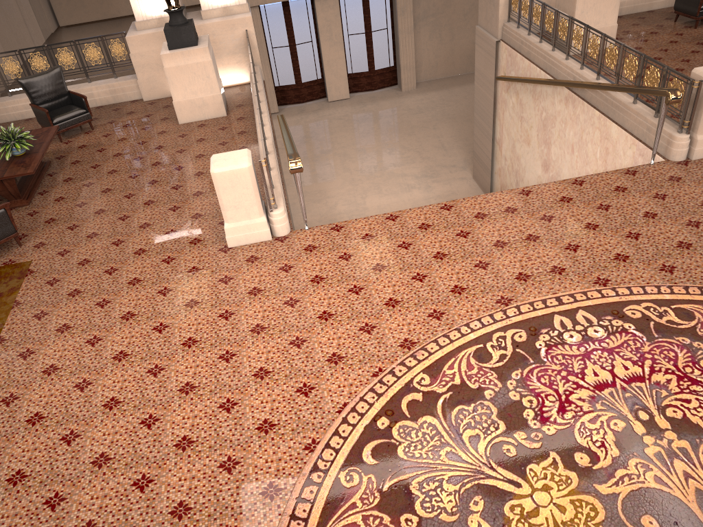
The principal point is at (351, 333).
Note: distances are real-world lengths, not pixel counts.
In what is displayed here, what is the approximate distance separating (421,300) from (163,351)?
2.16 meters

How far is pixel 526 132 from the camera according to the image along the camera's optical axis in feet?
32.0

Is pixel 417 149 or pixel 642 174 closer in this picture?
pixel 642 174

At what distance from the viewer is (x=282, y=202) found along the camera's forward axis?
609 centimetres

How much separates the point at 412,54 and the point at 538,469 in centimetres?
1540

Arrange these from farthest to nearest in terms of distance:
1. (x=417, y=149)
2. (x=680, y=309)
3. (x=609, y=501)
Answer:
(x=417, y=149), (x=680, y=309), (x=609, y=501)

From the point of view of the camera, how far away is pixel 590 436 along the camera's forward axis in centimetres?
381

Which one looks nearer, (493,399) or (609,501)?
(609,501)

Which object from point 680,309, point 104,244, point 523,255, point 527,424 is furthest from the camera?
point 104,244

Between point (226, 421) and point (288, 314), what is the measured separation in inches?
47.4

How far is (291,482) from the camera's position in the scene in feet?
12.5

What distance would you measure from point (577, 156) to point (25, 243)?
6.98 m

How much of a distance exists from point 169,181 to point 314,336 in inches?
145

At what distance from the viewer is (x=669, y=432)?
377 cm

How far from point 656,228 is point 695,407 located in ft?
7.08

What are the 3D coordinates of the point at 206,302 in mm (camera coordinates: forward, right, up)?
(5365, -1282, 272)

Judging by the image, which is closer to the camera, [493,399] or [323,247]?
[493,399]

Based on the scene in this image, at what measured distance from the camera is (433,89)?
55.8ft

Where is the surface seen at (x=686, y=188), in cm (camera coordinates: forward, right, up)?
(590, 327, 141)

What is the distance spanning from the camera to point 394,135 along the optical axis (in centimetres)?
1492

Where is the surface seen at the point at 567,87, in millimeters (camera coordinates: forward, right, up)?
(8186, 2922, 3323)

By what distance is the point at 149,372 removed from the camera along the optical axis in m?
4.74

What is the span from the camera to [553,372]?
4.26 metres
